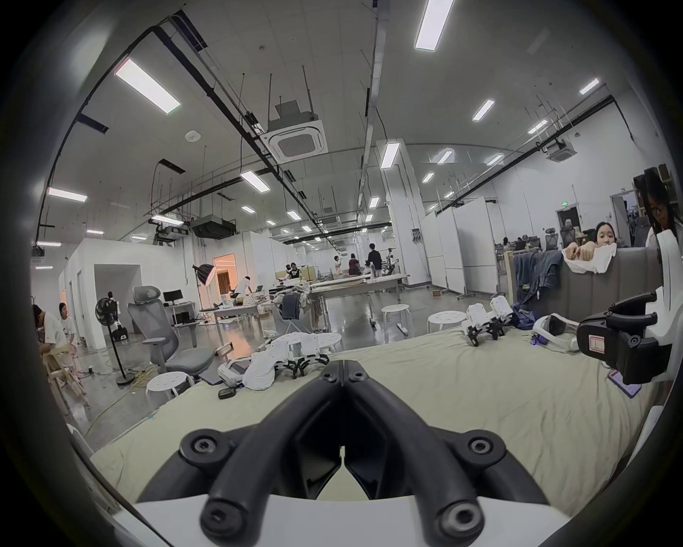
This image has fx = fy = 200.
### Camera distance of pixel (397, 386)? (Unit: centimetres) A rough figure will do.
66 cm or so.

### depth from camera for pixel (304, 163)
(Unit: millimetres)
It's 6272 mm away.

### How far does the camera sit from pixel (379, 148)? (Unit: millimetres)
Roughly 5884 mm from the viewpoint.

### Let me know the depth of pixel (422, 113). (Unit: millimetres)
Maybe 4366 mm.

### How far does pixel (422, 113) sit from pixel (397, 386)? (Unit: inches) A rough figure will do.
Looks like 262 in.

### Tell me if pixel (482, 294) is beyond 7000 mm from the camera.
no

